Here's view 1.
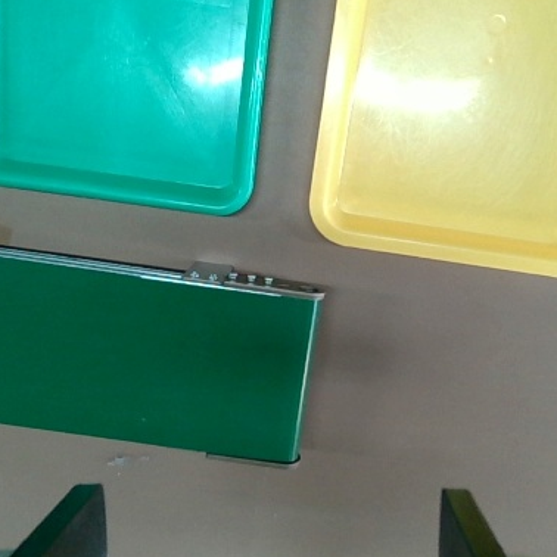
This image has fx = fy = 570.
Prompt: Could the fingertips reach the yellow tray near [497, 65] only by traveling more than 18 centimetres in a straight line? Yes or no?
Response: Yes

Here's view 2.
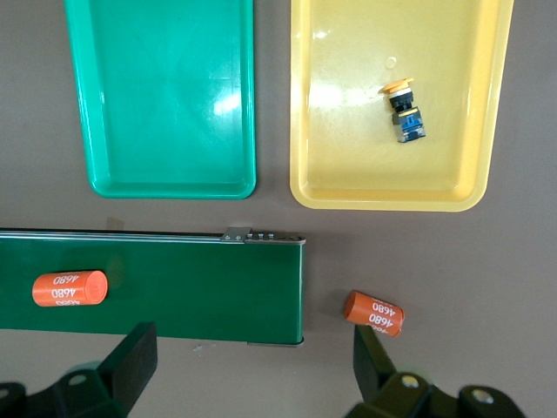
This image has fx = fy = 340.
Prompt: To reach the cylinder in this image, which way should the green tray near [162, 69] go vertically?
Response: down

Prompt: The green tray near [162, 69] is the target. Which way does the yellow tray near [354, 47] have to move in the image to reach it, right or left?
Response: left

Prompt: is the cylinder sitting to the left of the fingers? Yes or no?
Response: Yes

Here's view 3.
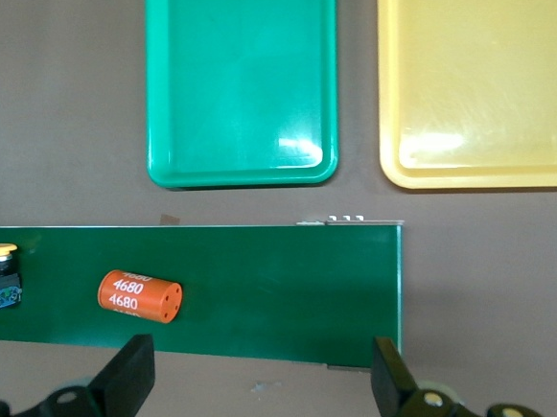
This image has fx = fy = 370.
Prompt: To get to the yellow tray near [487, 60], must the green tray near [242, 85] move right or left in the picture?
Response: right

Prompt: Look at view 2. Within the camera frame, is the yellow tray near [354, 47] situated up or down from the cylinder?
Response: up

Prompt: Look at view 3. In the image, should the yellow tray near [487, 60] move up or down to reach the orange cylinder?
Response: down

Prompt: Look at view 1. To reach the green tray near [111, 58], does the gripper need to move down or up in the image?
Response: up

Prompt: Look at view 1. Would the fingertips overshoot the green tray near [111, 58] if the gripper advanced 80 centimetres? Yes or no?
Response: Yes

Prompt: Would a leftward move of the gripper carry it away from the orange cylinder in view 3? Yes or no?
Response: No

